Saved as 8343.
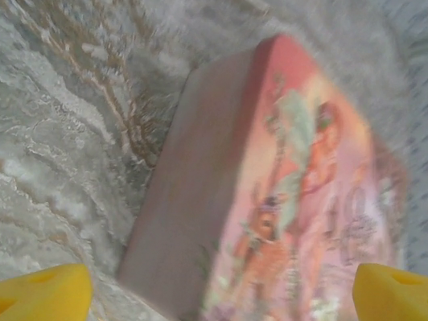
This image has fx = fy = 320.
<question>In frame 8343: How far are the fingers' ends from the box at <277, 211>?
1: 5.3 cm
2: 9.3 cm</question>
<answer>2</answer>
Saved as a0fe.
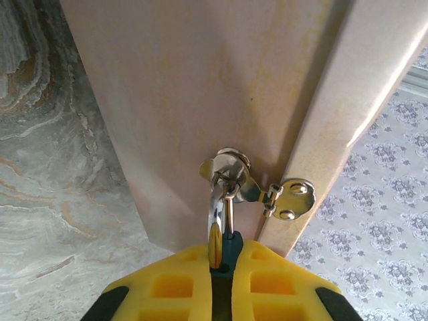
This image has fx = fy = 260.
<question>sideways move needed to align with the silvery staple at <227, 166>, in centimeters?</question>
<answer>right: 0.2 cm</answer>
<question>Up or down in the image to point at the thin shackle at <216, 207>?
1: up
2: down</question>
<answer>1</answer>
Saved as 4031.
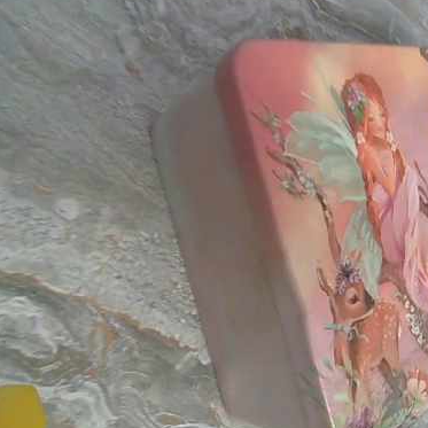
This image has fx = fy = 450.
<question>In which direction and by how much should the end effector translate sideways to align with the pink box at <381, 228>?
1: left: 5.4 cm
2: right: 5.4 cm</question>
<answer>2</answer>
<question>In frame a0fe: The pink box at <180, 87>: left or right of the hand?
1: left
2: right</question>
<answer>1</answer>
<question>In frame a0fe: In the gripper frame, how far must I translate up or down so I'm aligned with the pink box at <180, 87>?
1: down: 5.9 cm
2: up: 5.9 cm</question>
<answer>2</answer>
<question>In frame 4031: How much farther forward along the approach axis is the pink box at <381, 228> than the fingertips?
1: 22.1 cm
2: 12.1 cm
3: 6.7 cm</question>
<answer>2</answer>
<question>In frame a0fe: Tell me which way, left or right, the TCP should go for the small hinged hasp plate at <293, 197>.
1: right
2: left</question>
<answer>1</answer>
